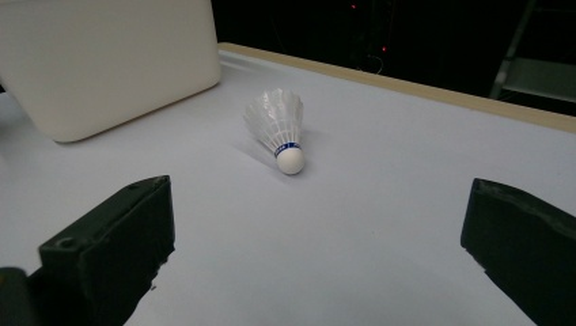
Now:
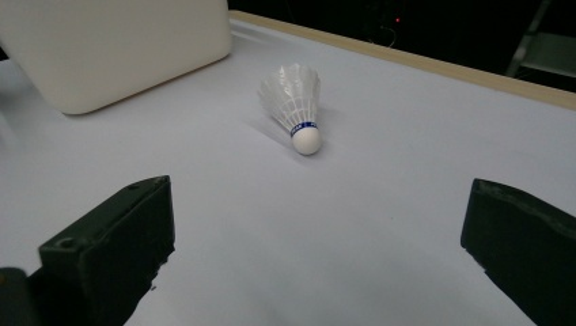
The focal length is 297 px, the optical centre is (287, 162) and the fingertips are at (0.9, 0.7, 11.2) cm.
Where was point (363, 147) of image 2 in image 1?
[346, 166]
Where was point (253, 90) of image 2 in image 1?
[239, 115]
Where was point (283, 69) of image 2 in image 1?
[266, 94]
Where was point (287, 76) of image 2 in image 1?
[270, 100]
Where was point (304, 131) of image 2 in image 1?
[287, 151]
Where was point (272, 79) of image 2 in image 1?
[256, 103]
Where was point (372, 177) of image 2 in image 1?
[355, 194]
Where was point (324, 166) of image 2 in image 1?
[308, 185]
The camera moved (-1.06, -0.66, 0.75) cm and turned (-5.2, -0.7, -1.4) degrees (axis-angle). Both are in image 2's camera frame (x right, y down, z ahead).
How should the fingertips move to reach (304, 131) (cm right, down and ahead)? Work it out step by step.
In image 1: (287, 151)
Lens distortion: small
With the camera's turn undone = (287, 151) rotated by (5.2, 0.7, 1.4) degrees = (291, 124)
Disparity in x = 291 - 304 = -13 px
Pixels from centre = 291 - 287 = 4 px
Depth = (focal length * move right - pixels from centre * move ahead) / disparity = (297 * (-1.06) - 4 * 0.75) / (-13) = (-314.82 - 3) / (-13) = -317.82 / (-13) = 24.4 cm
Right of the camera = (x - centre x) * depth / focal length = (304 - 287) * 24.4 / 297 = 1.4 cm
Down from the camera = (y - centre y) * depth / focal length = (131 - 162) * 24.4 / 297 = -2.5 cm
From the fingertips = (right, down, depth) - fingertips = (1.4, -2.5, 24.4) - (0.9, 0.7, 11.2) = (0.5, -3.2, 13.2) cm
Between the fingers? no
